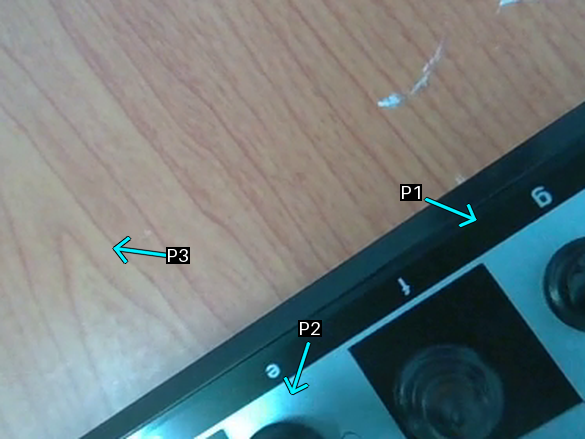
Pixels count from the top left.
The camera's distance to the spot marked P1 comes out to 125 mm.
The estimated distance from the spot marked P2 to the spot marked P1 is 50 mm.
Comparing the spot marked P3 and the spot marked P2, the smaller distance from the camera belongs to the spot marked P2.
